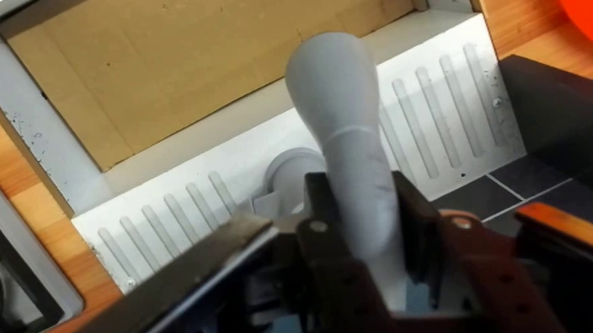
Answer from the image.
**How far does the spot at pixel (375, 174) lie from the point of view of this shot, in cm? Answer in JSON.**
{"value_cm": 16.0}

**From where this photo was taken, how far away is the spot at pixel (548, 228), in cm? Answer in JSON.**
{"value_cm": 12.4}

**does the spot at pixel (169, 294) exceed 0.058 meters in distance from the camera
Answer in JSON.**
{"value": true}

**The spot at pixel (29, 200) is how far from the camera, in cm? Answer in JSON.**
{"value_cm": 34.6}

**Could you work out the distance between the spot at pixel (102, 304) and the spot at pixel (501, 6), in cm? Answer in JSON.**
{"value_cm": 37.2}

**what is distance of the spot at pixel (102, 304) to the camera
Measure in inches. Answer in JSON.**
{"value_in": 15.1}

